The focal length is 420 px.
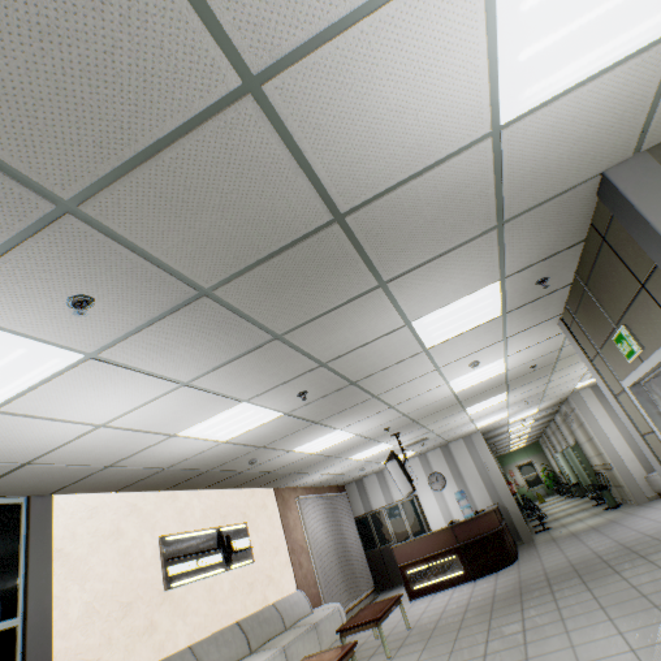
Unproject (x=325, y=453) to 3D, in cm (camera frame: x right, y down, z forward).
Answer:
(-10, 254, 882)

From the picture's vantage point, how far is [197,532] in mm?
7372

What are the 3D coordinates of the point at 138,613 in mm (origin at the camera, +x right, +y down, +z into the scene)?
(-2611, 3827, 5838)

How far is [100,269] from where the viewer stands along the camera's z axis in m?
2.25

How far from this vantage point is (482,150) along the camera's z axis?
2.38 meters

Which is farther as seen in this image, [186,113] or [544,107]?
[544,107]

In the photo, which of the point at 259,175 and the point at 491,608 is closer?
the point at 259,175

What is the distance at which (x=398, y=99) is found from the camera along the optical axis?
191 cm

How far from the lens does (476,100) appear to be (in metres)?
2.06

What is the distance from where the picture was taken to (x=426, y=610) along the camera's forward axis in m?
8.71

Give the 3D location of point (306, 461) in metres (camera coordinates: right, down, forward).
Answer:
(-0.51, 2.71, 8.87)

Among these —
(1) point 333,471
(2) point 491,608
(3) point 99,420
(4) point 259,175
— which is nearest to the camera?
(4) point 259,175

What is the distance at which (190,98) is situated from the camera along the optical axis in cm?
160

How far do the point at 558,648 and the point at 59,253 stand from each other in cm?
598

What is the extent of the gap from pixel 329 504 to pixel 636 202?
467 inches

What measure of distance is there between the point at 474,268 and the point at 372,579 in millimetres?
12590

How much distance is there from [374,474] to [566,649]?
33.9 ft

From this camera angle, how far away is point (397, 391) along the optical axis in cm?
636

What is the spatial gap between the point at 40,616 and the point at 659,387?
7.15 meters

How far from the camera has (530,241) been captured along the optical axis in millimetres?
3550

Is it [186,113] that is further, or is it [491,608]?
[491,608]

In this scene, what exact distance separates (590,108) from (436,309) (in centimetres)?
214

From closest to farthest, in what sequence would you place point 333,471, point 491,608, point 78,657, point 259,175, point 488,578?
1. point 259,175
2. point 78,657
3. point 491,608
4. point 488,578
5. point 333,471
